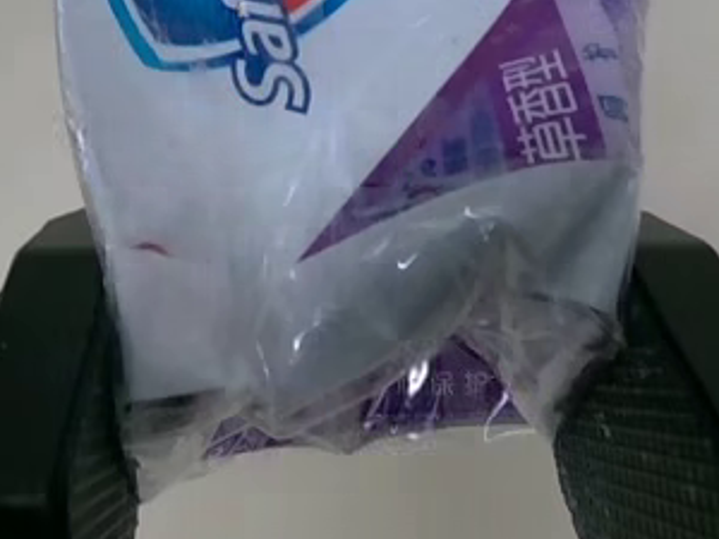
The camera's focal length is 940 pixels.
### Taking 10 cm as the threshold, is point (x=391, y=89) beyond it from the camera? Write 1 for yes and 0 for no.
0

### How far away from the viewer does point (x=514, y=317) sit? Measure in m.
0.074 m

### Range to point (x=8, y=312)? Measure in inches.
2.6 in

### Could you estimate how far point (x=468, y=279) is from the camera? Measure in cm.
7.2 cm

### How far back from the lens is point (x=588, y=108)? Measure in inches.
2.9 in

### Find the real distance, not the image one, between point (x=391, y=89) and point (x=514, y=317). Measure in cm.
2.0 cm

